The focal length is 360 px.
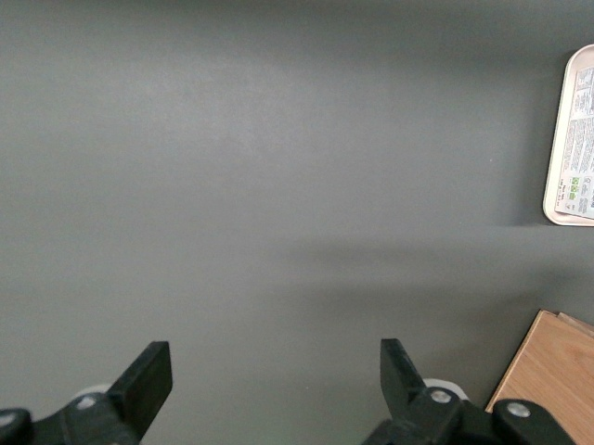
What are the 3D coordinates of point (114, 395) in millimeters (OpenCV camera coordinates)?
(-54, 49, 105)

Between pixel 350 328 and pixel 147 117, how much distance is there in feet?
1.517

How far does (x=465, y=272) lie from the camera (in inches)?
22.85

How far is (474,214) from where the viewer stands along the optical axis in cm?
56.3

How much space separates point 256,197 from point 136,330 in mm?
305

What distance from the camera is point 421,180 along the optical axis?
553 millimetres

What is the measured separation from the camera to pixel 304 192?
55.8 centimetres

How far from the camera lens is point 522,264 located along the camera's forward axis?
1.896 feet

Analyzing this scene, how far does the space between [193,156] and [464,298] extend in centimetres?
48.9

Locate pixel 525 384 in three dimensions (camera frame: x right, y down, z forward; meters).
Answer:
(0.357, 0.248, 0.565)

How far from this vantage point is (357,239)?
0.572 m

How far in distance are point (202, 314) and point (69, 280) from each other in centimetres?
22.2

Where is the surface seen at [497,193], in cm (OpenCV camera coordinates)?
(30.7, -5.3, 55.5)

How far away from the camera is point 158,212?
0.562 m

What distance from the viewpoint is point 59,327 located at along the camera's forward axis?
0.598 meters

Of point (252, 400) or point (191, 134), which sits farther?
point (252, 400)

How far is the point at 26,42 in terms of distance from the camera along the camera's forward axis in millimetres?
510

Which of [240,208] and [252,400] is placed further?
[252,400]

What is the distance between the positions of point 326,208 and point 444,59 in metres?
0.275

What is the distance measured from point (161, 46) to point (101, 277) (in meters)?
0.369

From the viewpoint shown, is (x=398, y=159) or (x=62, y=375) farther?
(x=62, y=375)
